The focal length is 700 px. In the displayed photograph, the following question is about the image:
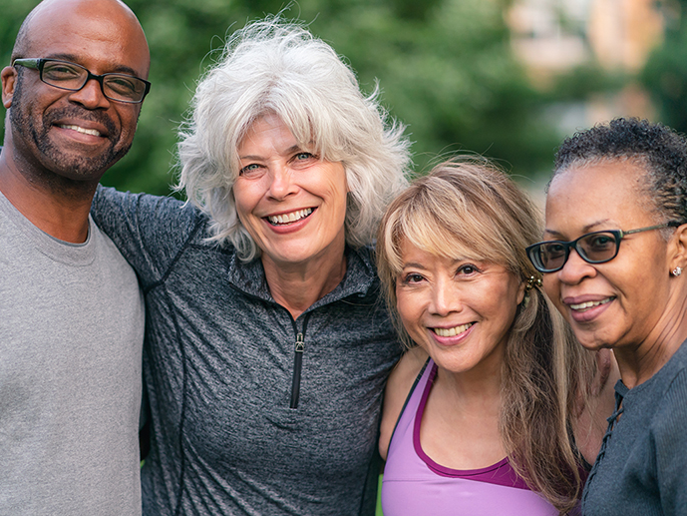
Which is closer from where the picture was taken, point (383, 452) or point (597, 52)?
point (383, 452)

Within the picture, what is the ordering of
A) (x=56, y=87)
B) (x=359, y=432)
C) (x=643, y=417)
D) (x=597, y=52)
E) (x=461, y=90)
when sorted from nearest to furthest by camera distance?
(x=643, y=417) → (x=56, y=87) → (x=359, y=432) → (x=461, y=90) → (x=597, y=52)

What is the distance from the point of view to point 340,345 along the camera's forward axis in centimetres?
287

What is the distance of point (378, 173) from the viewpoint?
3.08m

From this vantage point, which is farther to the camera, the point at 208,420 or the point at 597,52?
the point at 597,52

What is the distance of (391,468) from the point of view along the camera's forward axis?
107 inches

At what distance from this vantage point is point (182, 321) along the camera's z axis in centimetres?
290

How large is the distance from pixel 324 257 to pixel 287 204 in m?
0.32

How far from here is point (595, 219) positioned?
1.93 metres

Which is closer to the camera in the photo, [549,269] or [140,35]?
[549,269]

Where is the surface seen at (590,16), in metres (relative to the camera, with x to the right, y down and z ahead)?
(8.09, -7.90, 23.10)

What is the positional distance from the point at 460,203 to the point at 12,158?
1623 mm

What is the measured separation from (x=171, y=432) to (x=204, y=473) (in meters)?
0.22

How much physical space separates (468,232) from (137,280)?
136cm

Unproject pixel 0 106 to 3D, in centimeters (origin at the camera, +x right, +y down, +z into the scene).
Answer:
(-425, -188, 850)

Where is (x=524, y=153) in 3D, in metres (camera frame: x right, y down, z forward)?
(4.28, -2.47, 16.60)

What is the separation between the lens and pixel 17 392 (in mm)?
2208

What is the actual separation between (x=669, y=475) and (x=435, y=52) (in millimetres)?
9913

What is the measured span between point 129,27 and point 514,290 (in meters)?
1.75

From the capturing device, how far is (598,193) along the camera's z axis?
194cm

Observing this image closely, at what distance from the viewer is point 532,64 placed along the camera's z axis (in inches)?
820

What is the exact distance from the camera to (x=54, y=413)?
2287 millimetres

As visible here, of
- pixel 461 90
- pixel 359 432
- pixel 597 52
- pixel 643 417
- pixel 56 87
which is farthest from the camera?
pixel 597 52
